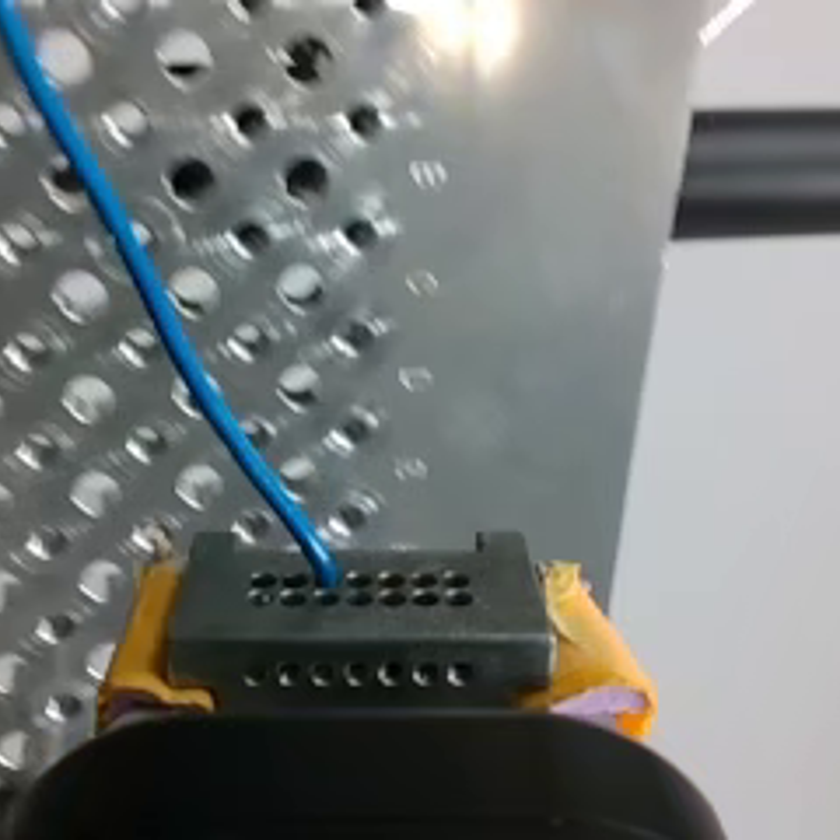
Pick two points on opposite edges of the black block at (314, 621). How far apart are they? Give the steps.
True size ~ 4.0 cm
Opposite edges: (169, 621), (544, 621)
Size in the image = 544 - 169 = 375 px
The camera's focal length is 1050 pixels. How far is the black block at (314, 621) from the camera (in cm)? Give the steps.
Depth = focal length * true size / size in the image = 1050 * 4.0 / 375 = 11.2 cm
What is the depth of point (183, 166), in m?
0.18
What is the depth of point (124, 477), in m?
0.20
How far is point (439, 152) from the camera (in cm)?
19.0
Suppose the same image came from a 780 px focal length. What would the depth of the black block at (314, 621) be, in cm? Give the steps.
Depth = focal length * true size / size in the image = 780 * 4.0 / 375 = 8.3 cm
